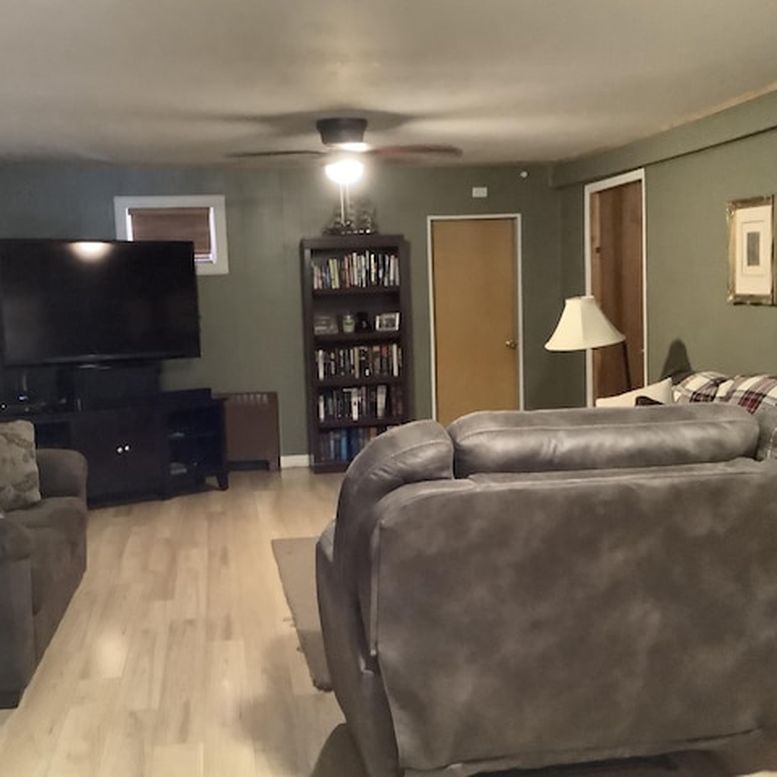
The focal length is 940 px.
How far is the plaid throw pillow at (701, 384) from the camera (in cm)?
495.7
